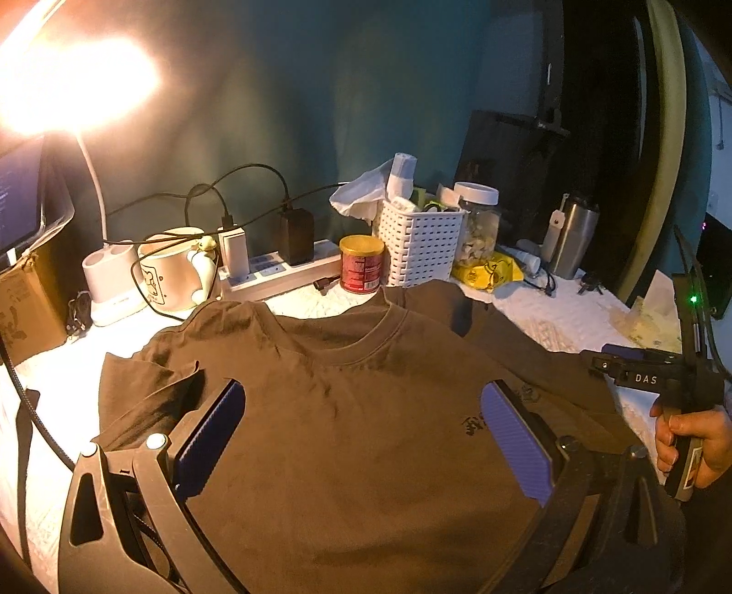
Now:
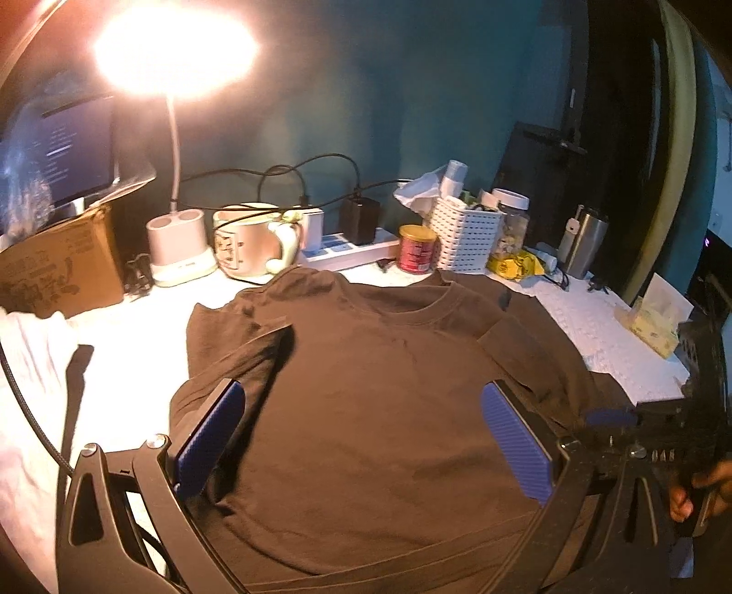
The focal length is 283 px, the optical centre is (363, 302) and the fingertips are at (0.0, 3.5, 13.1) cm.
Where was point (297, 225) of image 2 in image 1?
[213, 252]
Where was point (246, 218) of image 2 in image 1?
[166, 248]
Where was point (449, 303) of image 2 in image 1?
[387, 333]
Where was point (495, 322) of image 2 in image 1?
[448, 352]
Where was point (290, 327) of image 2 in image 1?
[198, 375]
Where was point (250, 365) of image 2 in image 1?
[147, 424]
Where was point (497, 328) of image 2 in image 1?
[450, 360]
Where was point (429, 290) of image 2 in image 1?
[361, 319]
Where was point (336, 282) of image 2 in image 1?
[254, 316]
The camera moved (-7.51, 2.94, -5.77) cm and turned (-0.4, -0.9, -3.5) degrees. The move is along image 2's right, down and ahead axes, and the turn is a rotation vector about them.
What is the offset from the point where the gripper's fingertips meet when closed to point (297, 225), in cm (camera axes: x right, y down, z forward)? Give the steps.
Same point in image 1: (213, 252)
Lens distortion: too large to triangulate
Depth: about 34.3 cm
Right of the camera: about -8.5 cm
Down from the camera: about -9.9 cm
From the fingertips = (right, down, depth) - fingertips = (-8.5, -9.9, 34.3) - (0.0, 3.5, 13.1) = (-8.5, -13.4, 21.2) cm
Between the fingers? no
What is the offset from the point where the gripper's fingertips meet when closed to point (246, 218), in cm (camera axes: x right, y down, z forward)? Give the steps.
Same point in image 1: (166, 248)
Lens distortion: too large to triangulate
Depth: about 30.8 cm
Right of the camera: about -14.0 cm
Down from the camera: about -10.1 cm
From the fingertips = (right, down, depth) - fingertips = (-14.0, -10.1, 30.8) - (0.0, 3.5, 13.1) = (-14.0, -13.6, 17.7) cm
Between the fingers? no
